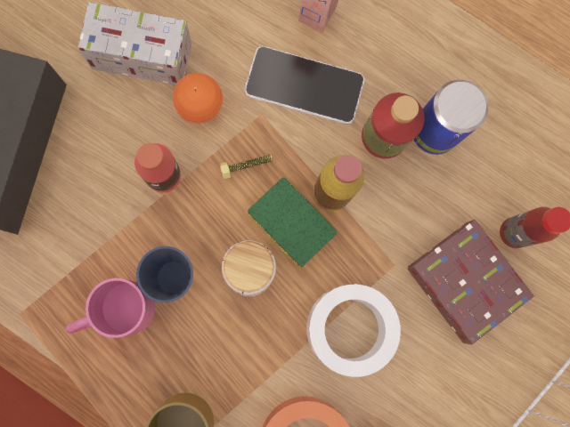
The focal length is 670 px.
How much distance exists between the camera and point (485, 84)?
93.5cm

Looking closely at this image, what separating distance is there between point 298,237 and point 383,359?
185 mm

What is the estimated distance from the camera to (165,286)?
0.871 m

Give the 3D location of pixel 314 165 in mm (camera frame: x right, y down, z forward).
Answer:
(40, -66, 908)

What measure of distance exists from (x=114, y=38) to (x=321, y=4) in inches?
10.47

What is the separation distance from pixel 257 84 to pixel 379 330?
1.200 feet

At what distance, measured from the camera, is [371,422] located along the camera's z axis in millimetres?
863

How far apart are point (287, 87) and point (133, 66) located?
20.6cm

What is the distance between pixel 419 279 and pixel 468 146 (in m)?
0.200

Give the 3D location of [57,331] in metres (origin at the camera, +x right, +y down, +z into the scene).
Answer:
(-0.293, 0.152, 0.861)

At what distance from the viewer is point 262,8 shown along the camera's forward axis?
936 millimetres

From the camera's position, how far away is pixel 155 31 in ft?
2.768

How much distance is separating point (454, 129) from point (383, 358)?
0.292 meters

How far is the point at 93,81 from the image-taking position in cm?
91.0

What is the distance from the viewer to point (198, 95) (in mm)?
852

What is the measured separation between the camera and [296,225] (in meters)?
0.860

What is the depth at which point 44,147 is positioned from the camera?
88.8 centimetres

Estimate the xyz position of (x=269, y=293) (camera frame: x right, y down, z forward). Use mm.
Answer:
(-20, 105, 880)
